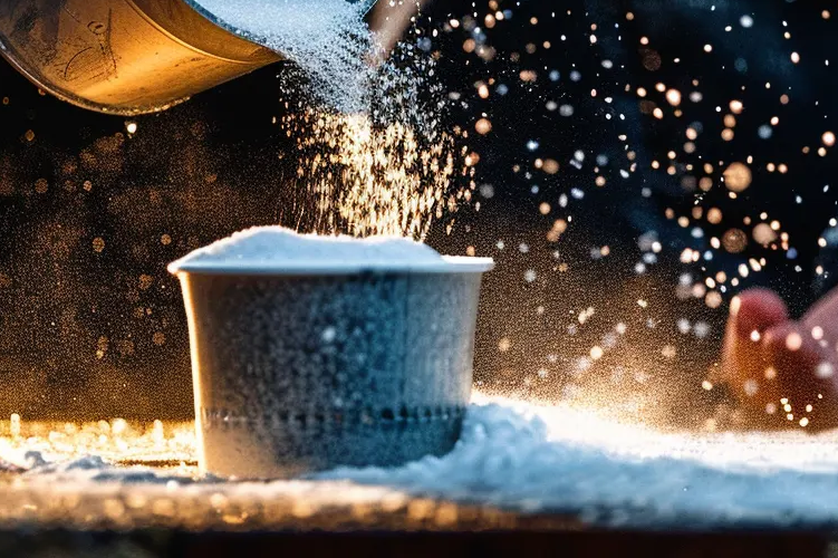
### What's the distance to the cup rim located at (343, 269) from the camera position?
596 millimetres

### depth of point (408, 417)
611 millimetres

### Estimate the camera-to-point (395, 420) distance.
608 millimetres

